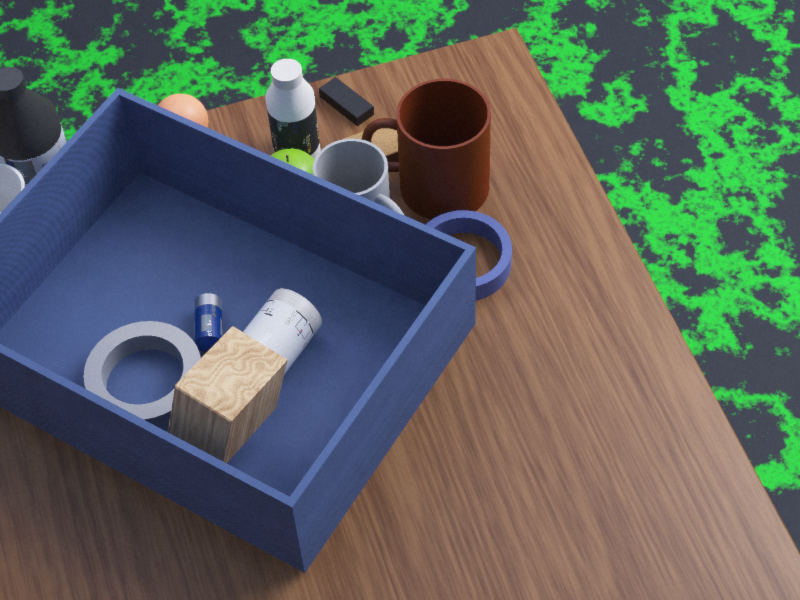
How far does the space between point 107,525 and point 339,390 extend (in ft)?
0.797

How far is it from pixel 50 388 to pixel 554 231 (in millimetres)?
520

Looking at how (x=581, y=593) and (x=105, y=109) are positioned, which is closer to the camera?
(x=581, y=593)

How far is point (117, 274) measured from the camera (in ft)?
5.042

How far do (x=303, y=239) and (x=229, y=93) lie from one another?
1.100m

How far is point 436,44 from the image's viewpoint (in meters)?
2.629

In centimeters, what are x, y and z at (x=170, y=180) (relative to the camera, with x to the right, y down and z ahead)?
(-23.4, -12.2, 158.9)

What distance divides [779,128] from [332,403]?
130.1 centimetres

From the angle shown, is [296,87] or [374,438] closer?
[374,438]

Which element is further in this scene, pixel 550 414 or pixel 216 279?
pixel 216 279

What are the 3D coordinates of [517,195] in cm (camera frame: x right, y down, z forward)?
(11.9, -10.6, 158.1)

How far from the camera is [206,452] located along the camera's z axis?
1340 millimetres

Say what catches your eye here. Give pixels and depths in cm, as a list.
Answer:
- block (227, 395): 131.1 cm

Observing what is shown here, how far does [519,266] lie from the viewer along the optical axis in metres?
1.529

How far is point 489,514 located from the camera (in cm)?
137.2

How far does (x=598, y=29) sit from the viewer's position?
8.649 ft

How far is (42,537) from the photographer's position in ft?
4.510

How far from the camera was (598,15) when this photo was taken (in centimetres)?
265.6
